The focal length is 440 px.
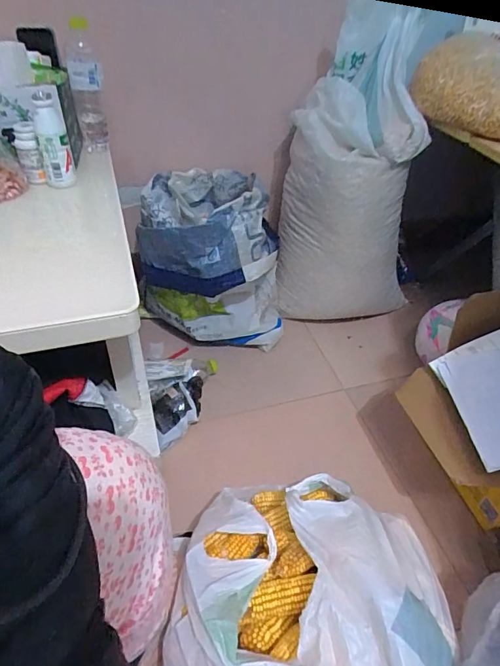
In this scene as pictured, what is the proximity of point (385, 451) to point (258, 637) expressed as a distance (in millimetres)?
464

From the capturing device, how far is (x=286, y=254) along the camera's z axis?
1.112m

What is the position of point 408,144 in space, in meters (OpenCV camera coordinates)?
(0.327, -0.389, 0.910)

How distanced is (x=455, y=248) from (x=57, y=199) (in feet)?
3.424

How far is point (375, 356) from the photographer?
115.9 cm

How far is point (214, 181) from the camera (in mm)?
1072

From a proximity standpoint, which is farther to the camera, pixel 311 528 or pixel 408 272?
pixel 408 272

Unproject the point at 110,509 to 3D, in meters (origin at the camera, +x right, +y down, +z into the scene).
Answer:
(-0.100, 0.126, 0.314)

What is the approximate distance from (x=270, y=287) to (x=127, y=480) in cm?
84.1

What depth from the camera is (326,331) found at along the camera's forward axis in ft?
3.997

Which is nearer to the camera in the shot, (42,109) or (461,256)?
(42,109)

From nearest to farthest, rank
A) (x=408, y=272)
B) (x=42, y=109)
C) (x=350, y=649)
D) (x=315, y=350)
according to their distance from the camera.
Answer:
(x=350, y=649)
(x=42, y=109)
(x=315, y=350)
(x=408, y=272)

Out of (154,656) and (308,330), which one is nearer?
(154,656)

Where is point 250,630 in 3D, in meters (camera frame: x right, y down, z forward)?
(0.000, 0.412, 0.610)

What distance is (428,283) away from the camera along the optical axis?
1.340 m

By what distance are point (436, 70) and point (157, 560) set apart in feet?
3.477

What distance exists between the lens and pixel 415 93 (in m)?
0.960

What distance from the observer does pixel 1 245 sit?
2.523 ft

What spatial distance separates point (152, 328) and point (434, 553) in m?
0.816

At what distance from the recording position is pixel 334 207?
0.959 meters

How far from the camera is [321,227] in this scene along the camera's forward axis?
1013 mm

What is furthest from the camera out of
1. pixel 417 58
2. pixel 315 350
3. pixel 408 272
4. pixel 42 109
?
pixel 408 272

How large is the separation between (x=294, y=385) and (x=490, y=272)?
0.611 meters
